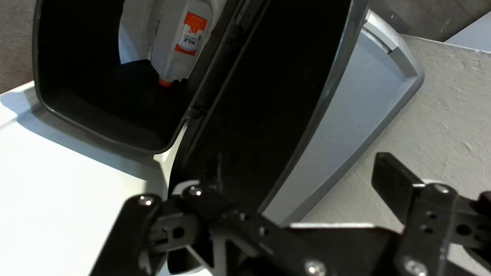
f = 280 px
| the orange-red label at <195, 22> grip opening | 57 millimeters |
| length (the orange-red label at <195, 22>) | 100 millimeters |
